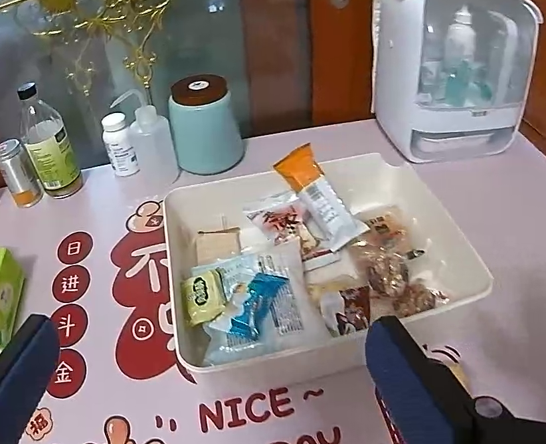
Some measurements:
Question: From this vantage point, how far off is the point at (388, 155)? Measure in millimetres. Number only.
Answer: 676

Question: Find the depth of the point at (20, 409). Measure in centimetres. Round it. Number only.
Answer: 8

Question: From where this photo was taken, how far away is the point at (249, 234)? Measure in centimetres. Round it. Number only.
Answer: 54

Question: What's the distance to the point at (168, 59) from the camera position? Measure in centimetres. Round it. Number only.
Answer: 63

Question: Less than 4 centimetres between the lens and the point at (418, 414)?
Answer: No

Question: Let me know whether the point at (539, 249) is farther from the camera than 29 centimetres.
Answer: Yes

